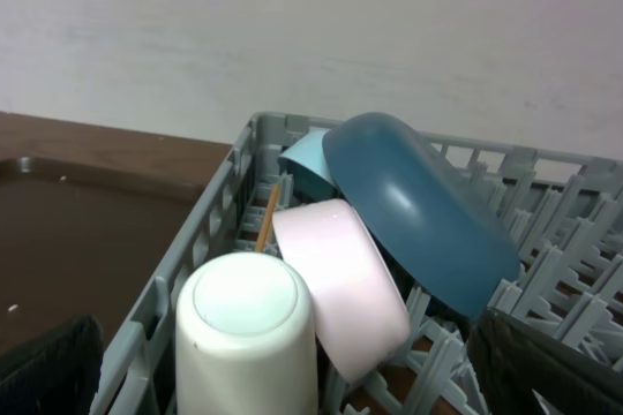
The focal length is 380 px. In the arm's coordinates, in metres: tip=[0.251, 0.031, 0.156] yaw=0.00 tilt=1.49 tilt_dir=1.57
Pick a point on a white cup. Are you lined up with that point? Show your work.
White cup: pixel (246, 349)
Going straight down, the gripper lands: below the picture
Error right in the picture ≈ -0.010 m
Error up in the picture ≈ 0.031 m
Picture right, in the arm's axes = (cos(yaw), sin(yaw)) = (cos(0.00), sin(0.00)) = (1.000, 0.000)
Picture up, in the arm's axes = (-sin(yaw), cos(yaw)) = (0.000, 1.000)
Move = error right × picture right + error up × picture up = -0.010 × (1.000, 0.000) + 0.031 × (0.000, 1.000) = (-0.010, 0.031) m
New position = tip + move = (0.251, 0.031) + (-0.010, 0.031) = (0.241, 0.062) m
Distance to move = √((-0.010)² + 0.031²) = 0.033 m
Lined up (within 0.02 m)? 0.033 ≥ 0.02, so no
